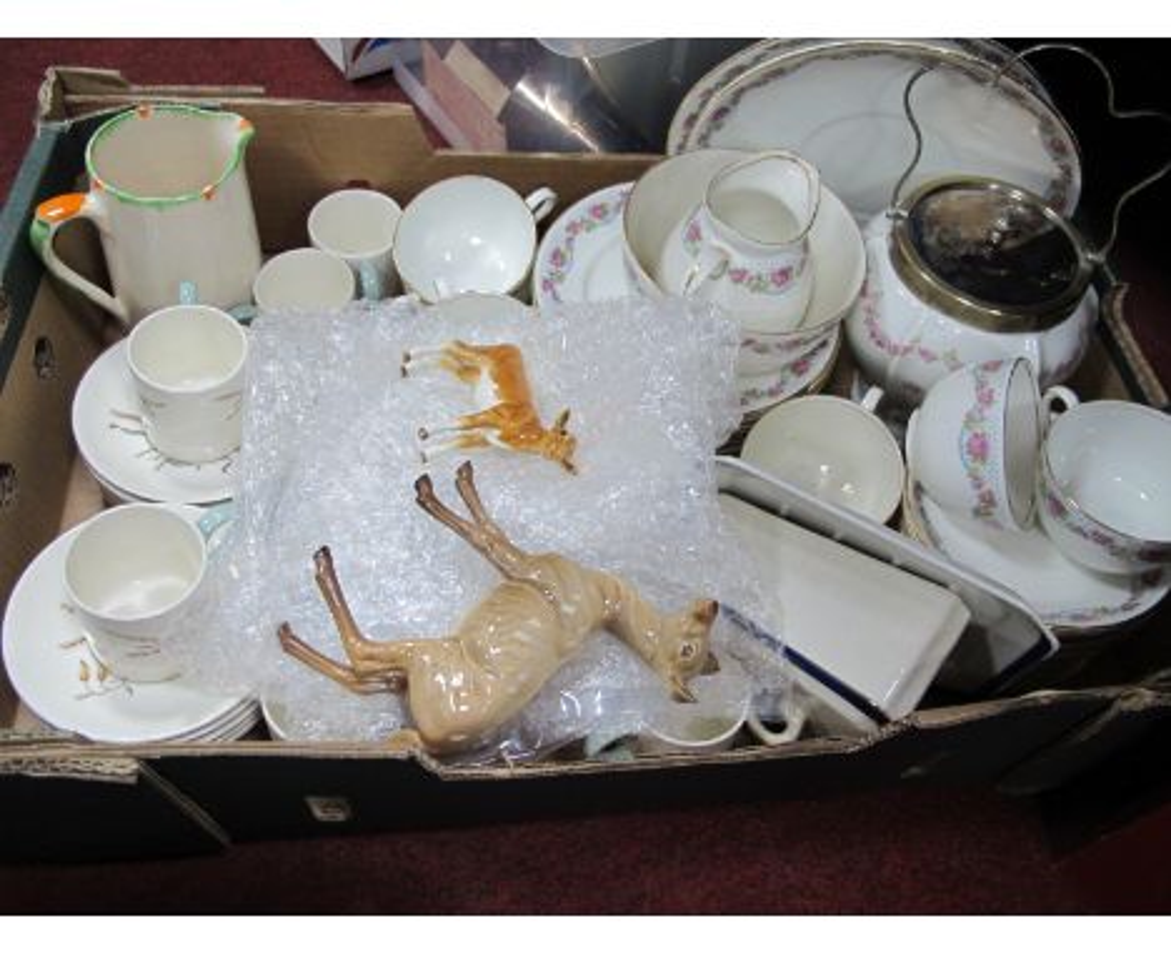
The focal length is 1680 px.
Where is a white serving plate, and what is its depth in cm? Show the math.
Location: (874, 121)
Edges: (689, 96), (1074, 141)
Apparent size = sqrt((1074 - 689)^2 + (141 - 96)^2) = 388 px
Actual size ≈ 22.6 cm
Distance from the camera = focal length * actual size / apparent size = 1680 * 22.6 / 388 = 97.9 cm
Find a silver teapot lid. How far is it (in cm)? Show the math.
Location: (989, 254)
Edges: (894, 218), (1084, 291)
Apparent size = sqrt((1084 - 894)^2 + (291 - 218)^2) = 204 px
Actual size ≈ 11.2 cm
Distance from the camera = focal length * actual size / apparent size = 1680 * 11.2 / 204 = 92.2 cm
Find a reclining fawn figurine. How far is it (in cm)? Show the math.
Location: (504, 636)
Edges: (288, 651), (714, 616)
Apparent size = sqrt((714 - 288)^2 + (651 - 616)^2) = 427 px
Actual size ≈ 20.0 cm
Distance from the camera = focal length * actual size / apparent size = 1680 * 20.0 / 427 = 78.7 cm
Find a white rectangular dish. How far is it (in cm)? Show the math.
Location: (984, 599)
Edges: (719, 456), (1037, 664)
Apparent size = sqrt((1037 - 719)^2 + (664 - 456)^2) = 380 px
Actual size ≈ 19.6 cm
Distance from the camera = focal length * actual size / apparent size = 1680 * 19.6 / 380 = 86.7 cm
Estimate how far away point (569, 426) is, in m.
0.871
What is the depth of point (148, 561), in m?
0.877
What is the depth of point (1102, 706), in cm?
86.0
